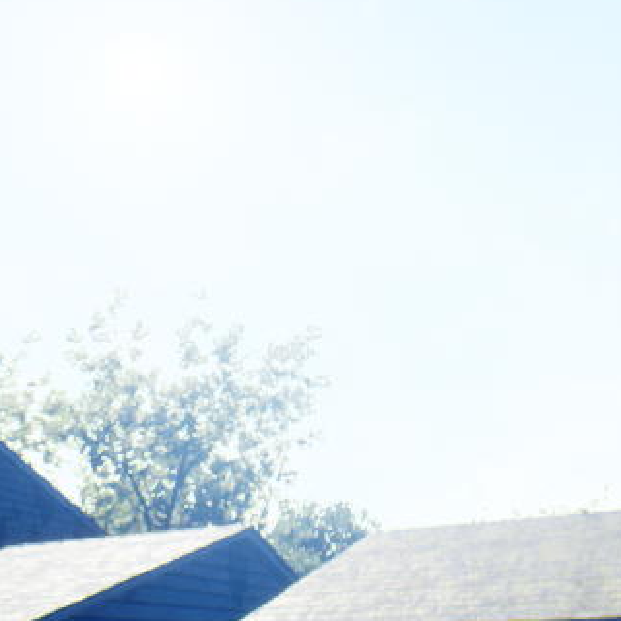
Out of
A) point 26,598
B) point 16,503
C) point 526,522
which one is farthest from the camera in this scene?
point 16,503

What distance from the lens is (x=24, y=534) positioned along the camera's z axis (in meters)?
23.7

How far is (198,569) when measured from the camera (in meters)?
15.4

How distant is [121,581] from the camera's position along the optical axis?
490 inches

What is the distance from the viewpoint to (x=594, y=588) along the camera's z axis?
9925mm

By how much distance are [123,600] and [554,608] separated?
26.2 feet

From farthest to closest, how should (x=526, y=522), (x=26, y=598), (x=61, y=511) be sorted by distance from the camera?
(x=61, y=511) > (x=526, y=522) > (x=26, y=598)

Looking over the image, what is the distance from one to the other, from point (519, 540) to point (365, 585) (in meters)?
3.57

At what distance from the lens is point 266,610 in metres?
12.1

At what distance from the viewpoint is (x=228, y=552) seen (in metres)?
16.4

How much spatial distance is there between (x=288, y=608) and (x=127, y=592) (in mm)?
3362

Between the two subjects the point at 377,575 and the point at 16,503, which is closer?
the point at 377,575

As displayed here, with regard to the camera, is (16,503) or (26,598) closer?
(26,598)

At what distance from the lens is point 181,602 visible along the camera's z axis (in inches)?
580

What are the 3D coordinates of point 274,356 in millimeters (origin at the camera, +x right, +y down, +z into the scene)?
(-1991, 2604, 44147)

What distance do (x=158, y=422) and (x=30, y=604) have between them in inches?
1115

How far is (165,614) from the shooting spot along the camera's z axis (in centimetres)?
1427

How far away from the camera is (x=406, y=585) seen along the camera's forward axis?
12.0 m

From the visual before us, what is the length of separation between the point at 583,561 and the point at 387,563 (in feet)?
13.3

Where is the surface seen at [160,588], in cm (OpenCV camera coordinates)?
(-283, 538, 1421)

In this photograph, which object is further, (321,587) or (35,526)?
(35,526)

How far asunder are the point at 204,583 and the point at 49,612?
16.1 ft

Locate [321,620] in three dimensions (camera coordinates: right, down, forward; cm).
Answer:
(32, 477, 1101)
